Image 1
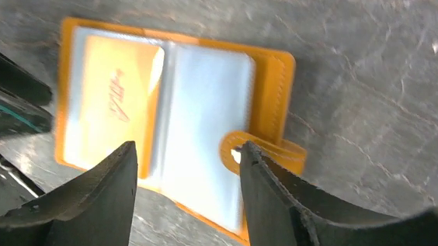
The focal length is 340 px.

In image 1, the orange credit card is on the left.
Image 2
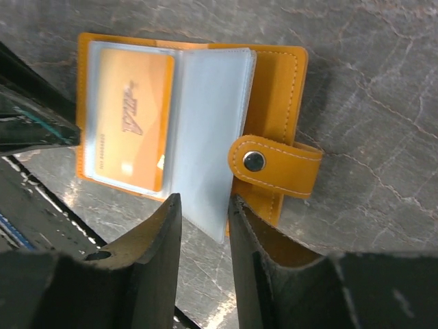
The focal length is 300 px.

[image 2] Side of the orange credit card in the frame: left.
